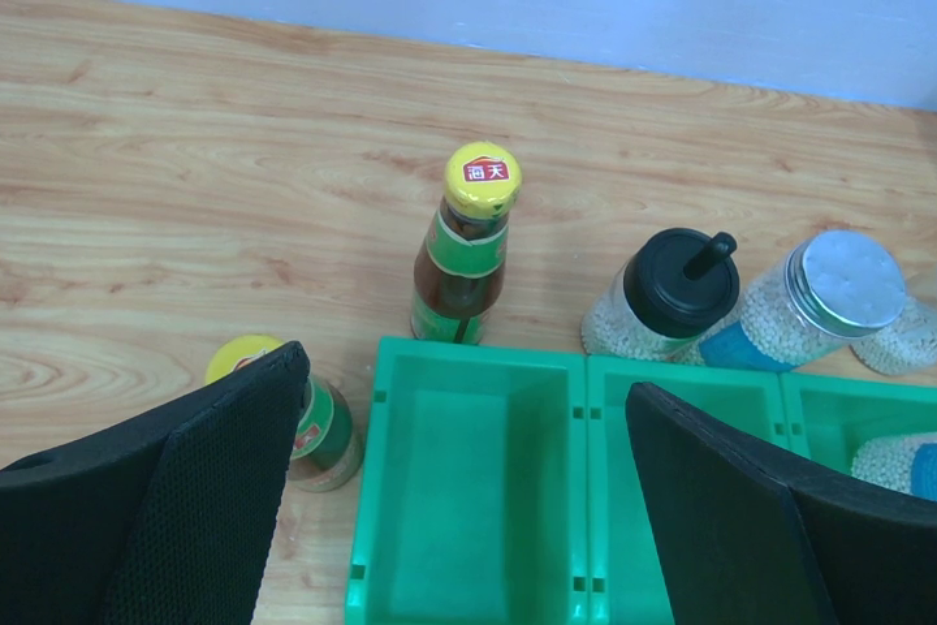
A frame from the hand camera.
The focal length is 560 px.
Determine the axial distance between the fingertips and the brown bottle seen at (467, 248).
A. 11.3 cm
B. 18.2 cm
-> A
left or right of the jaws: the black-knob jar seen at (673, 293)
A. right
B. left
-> A
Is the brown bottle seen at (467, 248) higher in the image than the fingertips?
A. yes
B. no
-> A
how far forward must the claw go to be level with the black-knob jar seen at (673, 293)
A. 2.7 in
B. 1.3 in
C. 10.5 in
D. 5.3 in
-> D
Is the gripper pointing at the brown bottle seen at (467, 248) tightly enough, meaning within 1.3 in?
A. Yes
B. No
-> B
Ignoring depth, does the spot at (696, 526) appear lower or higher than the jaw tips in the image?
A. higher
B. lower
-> B
